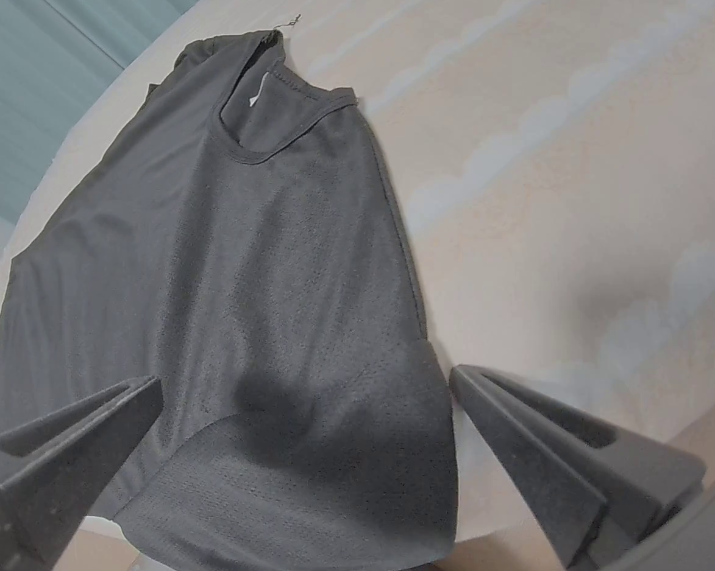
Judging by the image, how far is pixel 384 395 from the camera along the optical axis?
96 mm

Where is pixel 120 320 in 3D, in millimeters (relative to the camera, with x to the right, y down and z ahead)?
(-146, 28, 166)

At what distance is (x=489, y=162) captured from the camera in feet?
0.367

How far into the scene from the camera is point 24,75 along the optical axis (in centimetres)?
82.5

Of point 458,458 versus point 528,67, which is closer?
point 458,458

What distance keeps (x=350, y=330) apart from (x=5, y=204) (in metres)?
2.886

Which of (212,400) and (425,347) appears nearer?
(425,347)

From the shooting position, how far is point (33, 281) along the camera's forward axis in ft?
0.969

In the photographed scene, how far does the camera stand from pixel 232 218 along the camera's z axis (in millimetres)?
161

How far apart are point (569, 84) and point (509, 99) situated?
2.7cm

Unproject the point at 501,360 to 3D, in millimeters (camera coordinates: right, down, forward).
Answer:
(42, 22, 92)

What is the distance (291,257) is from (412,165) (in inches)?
2.56

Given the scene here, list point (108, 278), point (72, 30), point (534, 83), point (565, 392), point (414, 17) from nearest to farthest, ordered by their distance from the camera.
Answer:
point (565, 392) < point (534, 83) < point (414, 17) < point (108, 278) < point (72, 30)

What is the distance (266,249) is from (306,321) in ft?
0.146

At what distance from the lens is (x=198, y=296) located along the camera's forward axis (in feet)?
0.488

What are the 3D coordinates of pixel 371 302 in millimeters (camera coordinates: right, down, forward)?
(5, 6, 111)

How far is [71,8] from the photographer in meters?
0.702

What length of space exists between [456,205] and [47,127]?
7.392ft

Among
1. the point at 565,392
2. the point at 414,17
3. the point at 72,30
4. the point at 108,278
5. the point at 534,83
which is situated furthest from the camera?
the point at 72,30

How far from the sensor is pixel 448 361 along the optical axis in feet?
0.322

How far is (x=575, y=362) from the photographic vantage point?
3.29 inches

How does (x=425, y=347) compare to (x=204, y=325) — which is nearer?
(x=425, y=347)

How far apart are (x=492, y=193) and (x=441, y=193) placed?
1.9 centimetres
